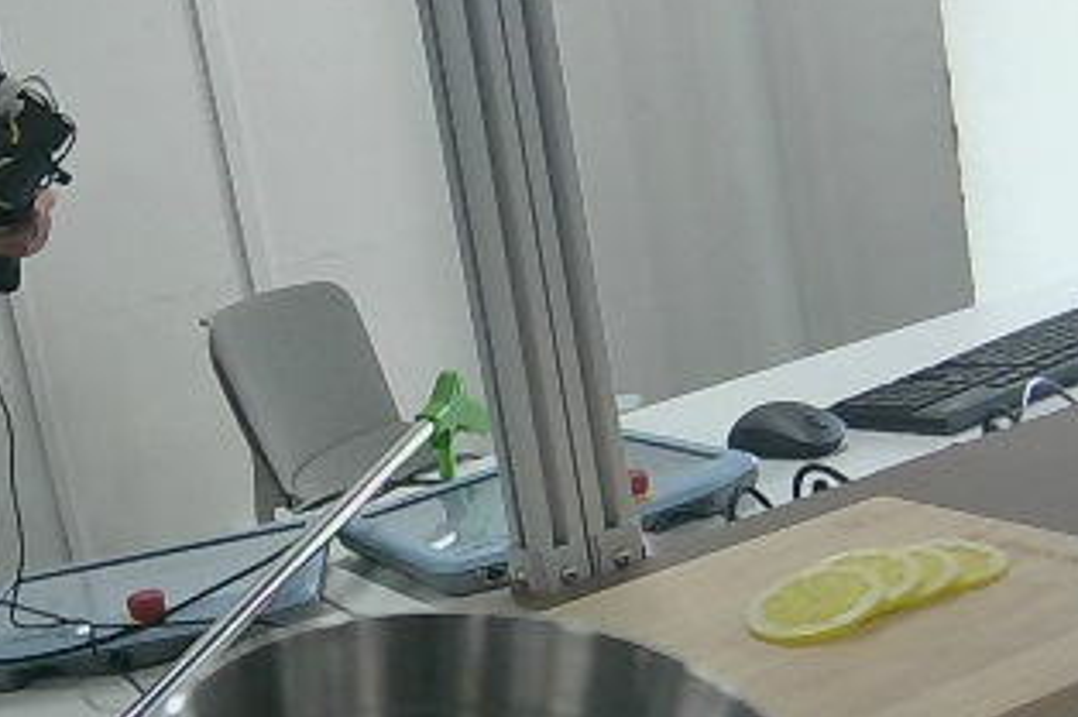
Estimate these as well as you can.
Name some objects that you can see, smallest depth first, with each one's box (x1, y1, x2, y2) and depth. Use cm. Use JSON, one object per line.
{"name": "lemon slice", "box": [745, 563, 886, 645], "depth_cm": 67.7}
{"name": "lemon slice", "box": [896, 542, 961, 611], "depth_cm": 68.2}
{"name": "lemon slice", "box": [927, 539, 1009, 590], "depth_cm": 69.1}
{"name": "lemon slice", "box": [817, 545, 917, 611], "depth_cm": 69.3}
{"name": "blue gray tray", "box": [343, 432, 759, 593], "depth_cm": 124.6}
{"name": "black computer mouse", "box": [728, 401, 845, 460], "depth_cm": 138.2}
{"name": "gray chair", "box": [203, 281, 409, 521], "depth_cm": 227.0}

